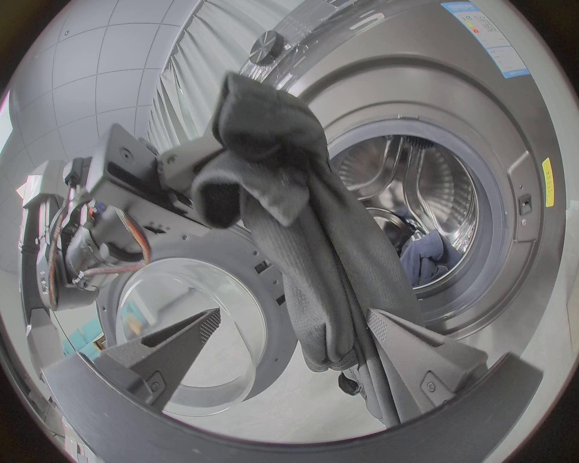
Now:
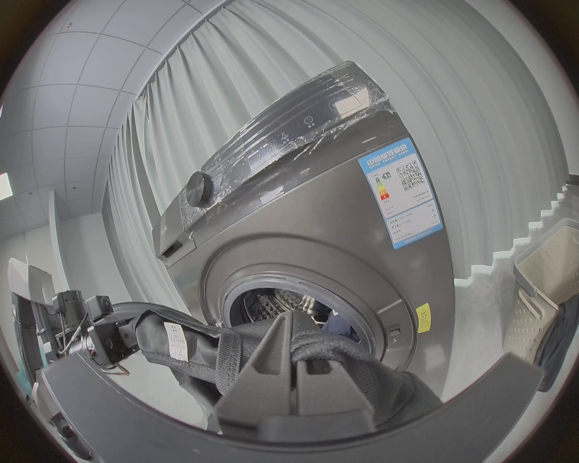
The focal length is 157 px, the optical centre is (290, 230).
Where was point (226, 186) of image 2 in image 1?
[306, 28]
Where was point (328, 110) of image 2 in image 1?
out of view
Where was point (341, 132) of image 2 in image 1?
out of view
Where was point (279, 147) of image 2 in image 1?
out of view
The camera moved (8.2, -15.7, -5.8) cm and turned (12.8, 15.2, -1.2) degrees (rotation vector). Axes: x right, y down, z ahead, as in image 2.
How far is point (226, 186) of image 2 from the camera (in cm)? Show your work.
Match in image 1: (306, 28)
Lens distortion: too large to triangulate
Depth ≈ 21.5 cm
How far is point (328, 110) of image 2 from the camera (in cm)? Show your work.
Match in image 1: out of view, so can't triangulate
Depth ≈ 14.7 cm
